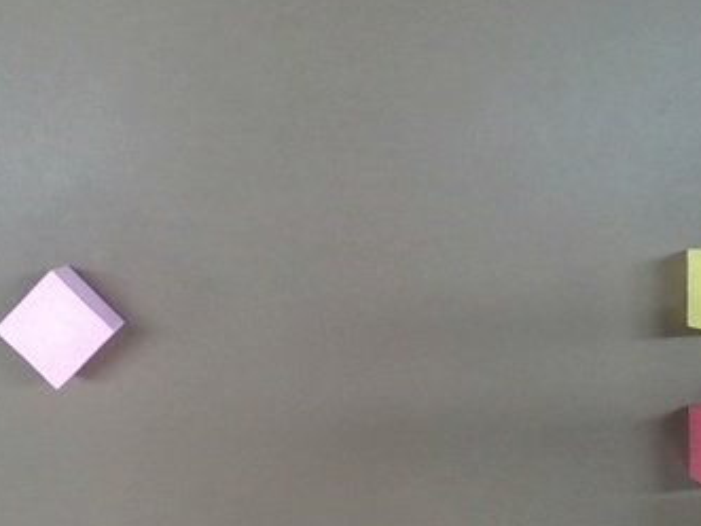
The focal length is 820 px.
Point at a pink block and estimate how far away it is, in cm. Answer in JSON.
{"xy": [62, 323], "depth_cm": 58.0}
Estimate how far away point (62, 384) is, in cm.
64.6
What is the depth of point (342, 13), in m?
0.607
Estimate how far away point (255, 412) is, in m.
0.649
